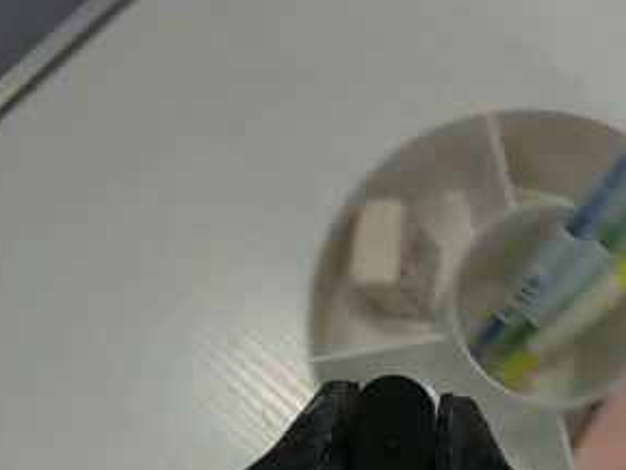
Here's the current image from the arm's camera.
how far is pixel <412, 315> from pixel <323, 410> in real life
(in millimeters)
approximately 169 mm
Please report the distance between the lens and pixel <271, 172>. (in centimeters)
approximately 38.7 cm
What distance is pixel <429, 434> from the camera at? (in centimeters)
approximately 11.6 cm
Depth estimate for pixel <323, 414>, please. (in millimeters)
approximately 130 mm
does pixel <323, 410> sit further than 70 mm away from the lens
yes
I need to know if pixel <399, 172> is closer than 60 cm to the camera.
yes
